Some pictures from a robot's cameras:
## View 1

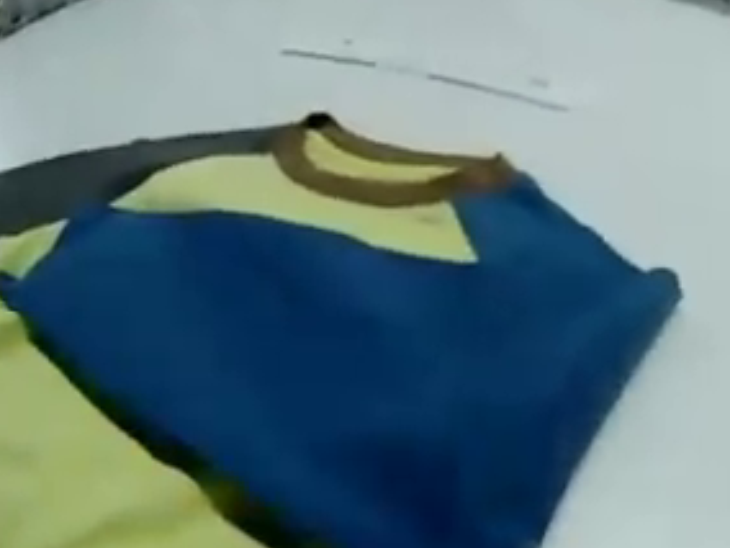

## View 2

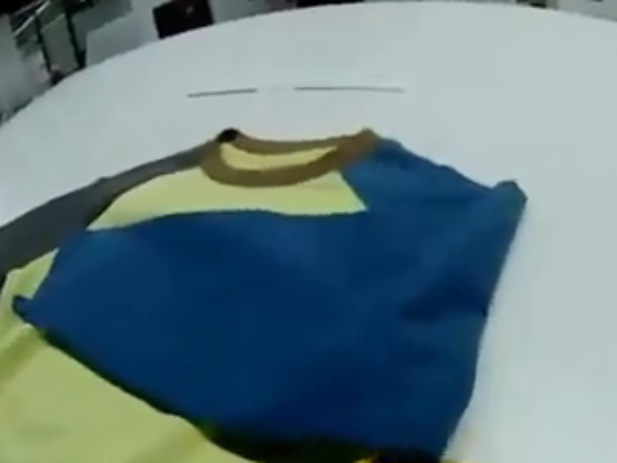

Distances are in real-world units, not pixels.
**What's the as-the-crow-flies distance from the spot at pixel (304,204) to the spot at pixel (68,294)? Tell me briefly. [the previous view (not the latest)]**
My estimate is 4.8 inches.

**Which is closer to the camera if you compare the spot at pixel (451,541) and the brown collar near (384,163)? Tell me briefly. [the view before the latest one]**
The spot at pixel (451,541) is closer to the camera.

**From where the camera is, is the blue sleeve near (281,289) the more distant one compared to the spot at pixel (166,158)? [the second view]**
no

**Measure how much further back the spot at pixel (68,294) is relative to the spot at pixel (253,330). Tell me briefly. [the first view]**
It's 1.2 inches deeper.

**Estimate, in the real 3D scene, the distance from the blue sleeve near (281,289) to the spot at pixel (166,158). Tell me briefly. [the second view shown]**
I'd say 8.7 inches.

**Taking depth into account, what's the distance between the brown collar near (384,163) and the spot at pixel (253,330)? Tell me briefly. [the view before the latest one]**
5.2 inches

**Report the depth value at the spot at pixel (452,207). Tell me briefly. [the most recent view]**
Depth: 7.7 inches.

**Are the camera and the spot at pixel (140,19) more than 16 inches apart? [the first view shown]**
yes

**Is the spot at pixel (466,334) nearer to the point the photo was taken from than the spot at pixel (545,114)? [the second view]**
yes

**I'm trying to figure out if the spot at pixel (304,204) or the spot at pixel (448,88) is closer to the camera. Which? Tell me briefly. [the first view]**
That would be the spot at pixel (304,204).

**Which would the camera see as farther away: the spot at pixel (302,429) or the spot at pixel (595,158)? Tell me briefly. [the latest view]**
The spot at pixel (595,158), I'd say.

